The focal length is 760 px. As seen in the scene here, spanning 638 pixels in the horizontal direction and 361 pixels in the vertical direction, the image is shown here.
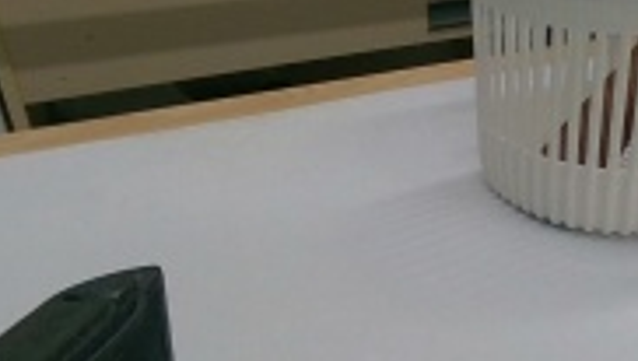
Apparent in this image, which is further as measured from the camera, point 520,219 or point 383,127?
point 383,127

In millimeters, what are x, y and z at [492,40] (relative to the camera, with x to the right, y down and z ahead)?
(68, -54, 295)

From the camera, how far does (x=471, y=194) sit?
0.334 m

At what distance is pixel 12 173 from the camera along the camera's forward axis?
0.397 m

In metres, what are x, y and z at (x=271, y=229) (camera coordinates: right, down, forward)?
(-0.018, 0.021, 0.322)

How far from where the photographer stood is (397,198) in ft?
1.109

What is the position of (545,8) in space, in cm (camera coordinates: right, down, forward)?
(8.0, -6.1, 26.5)

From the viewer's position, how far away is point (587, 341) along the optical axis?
23.2cm

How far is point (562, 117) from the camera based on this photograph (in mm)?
278

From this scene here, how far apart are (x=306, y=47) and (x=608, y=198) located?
1.301 m

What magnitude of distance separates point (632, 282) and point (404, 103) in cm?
21.2

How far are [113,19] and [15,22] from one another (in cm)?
15.1

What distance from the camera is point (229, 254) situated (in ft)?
1.008

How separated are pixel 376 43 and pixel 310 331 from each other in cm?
137.6

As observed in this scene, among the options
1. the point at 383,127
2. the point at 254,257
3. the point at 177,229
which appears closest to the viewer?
the point at 254,257

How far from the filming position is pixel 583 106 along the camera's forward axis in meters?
0.271

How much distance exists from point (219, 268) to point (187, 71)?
4.054ft

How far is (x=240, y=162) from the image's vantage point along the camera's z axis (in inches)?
15.24

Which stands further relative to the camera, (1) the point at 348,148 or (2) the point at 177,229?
(1) the point at 348,148

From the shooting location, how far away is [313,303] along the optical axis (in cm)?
26.9

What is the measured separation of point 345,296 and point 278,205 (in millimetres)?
80

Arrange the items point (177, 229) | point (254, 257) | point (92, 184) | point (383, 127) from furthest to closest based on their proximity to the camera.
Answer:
point (383, 127), point (92, 184), point (177, 229), point (254, 257)
